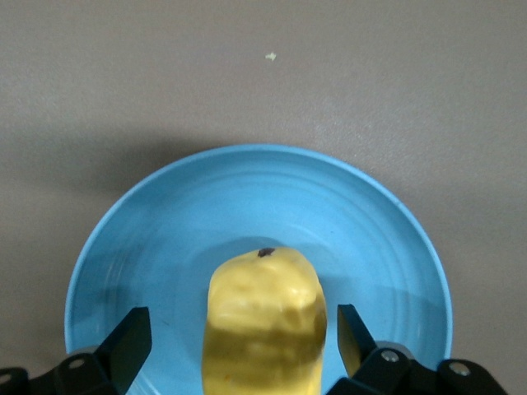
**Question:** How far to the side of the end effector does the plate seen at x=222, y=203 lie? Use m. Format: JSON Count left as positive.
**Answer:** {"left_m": 0.012}

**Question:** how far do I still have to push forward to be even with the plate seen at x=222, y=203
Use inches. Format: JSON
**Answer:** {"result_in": 0.4}

